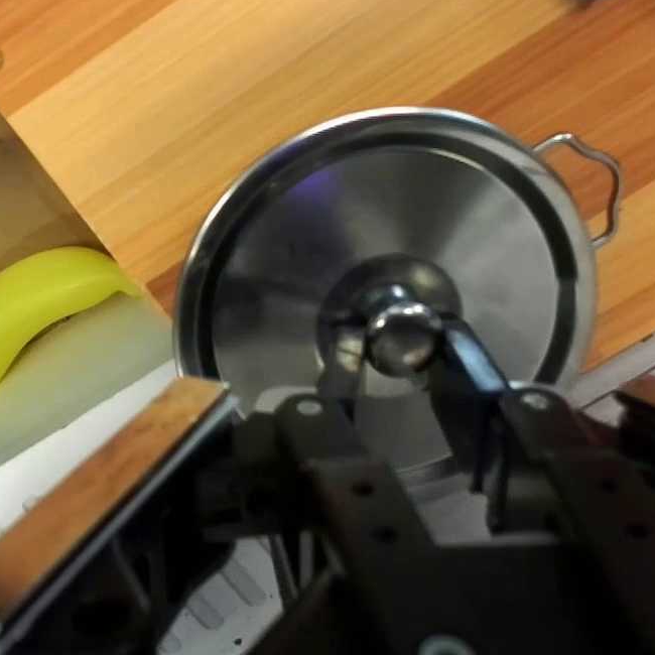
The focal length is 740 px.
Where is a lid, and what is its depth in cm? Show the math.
Position in the image: (403, 198)
Edge pixels: (183, 269), (589, 237)
Span in the image = √((589 - 183)² + (269 - 237)²) = 407 px
Physical span ≈ 9.5 cm
Depth = focal length · physical span / span in the image = 740 · 9.5 / 407 = 17.3 cm
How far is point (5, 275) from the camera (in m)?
0.302
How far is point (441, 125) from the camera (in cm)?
15.9
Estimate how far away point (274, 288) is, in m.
0.169
